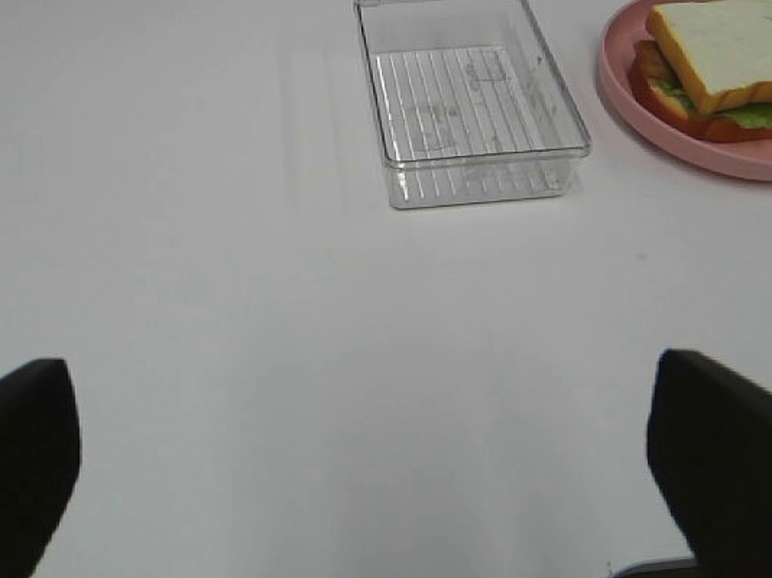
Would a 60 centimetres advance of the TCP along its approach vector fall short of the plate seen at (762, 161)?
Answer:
No.
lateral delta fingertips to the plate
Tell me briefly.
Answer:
27 centimetres right, more or less.
